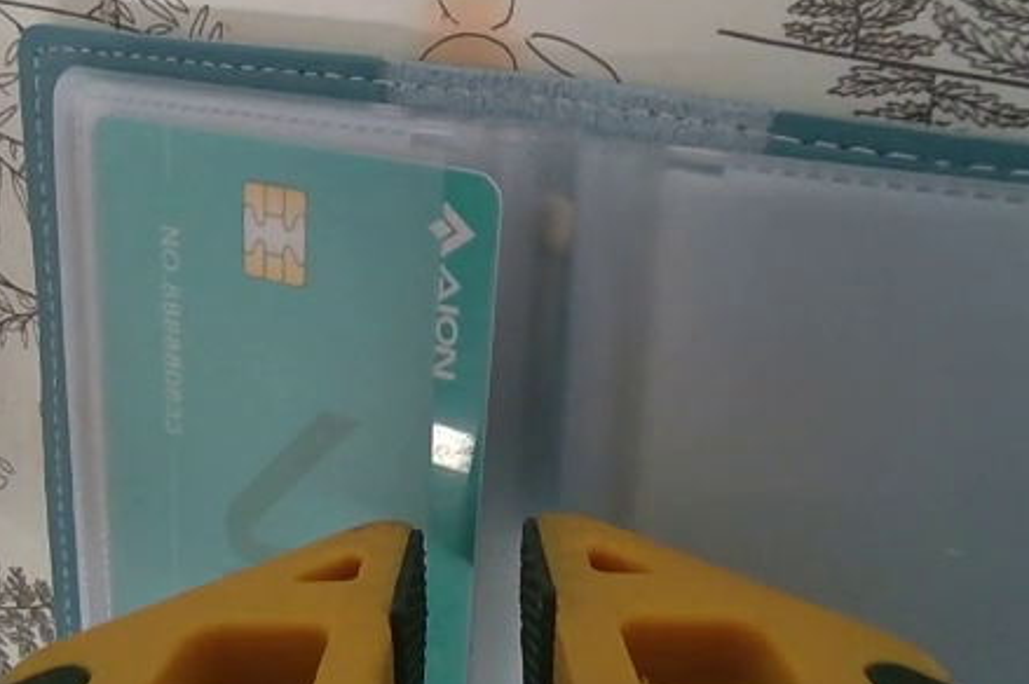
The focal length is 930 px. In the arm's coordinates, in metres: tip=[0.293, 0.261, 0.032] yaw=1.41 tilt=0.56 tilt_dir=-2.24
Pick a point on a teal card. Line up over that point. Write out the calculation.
Teal card: pixel (296, 293)
Going straight down, the gripper lands at: (522, 515)
Offset right in the picture ~ -0.025 m
Offset up in the picture ~ 0.023 m
Picture right, in the arm's axes = (cos(yaw), sin(yaw)) = (cos(1.41), sin(1.41)) = (0.160, 0.987)
Picture up, in the arm's axes = (-sin(yaw), cos(yaw)) = (-0.987, 0.160)
Move = offset right * picture right + offset up * picture up = -0.025 * (0.160, 0.987) + 0.023 * (-0.987, 0.160) = (-0.027, -0.021) m
New position = tip + move = (0.293, 0.261) + (-0.027, -0.021) = (0.266, 0.240) m
Distance to move = sqrt((-0.027)**2 + (-0.021)**2) = 0.034 m
Lined up to begin with (within 0.02 m)? 0.034 >= 0.02, so no
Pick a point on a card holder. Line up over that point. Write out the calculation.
Card holder: pixel (891, 382)
Going straight down, the gripper lands at: (522, 515)
Offset right in the picture ~ 0.035 m
Offset up in the picture ~ 0.019 m
Picture right, in the arm's axes = (cos(yaw), sin(yaw)) = (cos(1.41), sin(1.41)) = (0.160, 0.987)
Picture up, in the arm's axes = (-sin(yaw), cos(yaw)) = (-0.987, 0.160)
Move = offset right * picture right + offset up * picture up = 0.035 * (0.160, 0.987) + 0.019 * (-0.987, 0.160) = (-0.013, 0.038) m
New position = tip + move = (0.293, 0.261) + (-0.013, 0.038) = (0.280, 0.299) m
Distance to move = sqrt((-0.013)**2 + 0.038**2) = 0.040 m
Lined up to begin with (within 0.02 m)? 0.040 >= 0.02, so no
